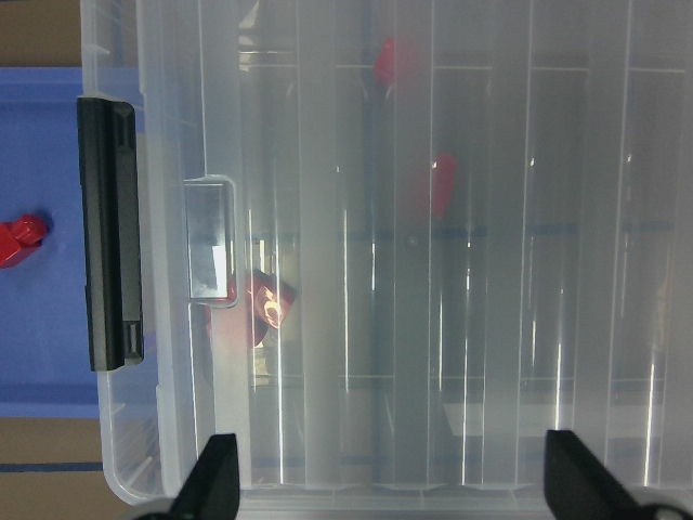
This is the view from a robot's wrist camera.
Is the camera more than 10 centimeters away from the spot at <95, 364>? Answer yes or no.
yes

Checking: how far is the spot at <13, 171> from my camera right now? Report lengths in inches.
19.3 inches

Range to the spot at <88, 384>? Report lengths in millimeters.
514 millimeters

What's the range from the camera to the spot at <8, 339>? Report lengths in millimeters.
510 millimeters

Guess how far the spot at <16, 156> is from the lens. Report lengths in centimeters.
48.9 centimeters

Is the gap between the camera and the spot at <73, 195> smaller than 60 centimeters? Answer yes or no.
yes

